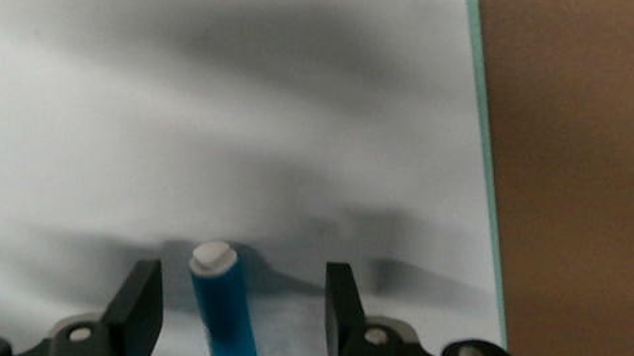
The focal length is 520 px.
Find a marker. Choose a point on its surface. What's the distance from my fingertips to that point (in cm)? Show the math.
Where the fingertips would meet: at (246, 292), depth ~ 16.4 cm
Marker: at (232, 341), depth ~ 16.8 cm
Forward = object depth - fingertip depth = 16.8 - 16.4 = 0.4 cm
Right of the fingertips ~ -0.5 cm
Down from the fingertips ~ 1.8 cm
Distance = sqrt(forward**2 + right**2 + down**2) = sqrt(0.4**2 + (-0.5)**2 + 1.8**2) = 1.9 cm
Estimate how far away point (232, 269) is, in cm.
16.4
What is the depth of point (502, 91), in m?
0.16
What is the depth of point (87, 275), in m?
0.18
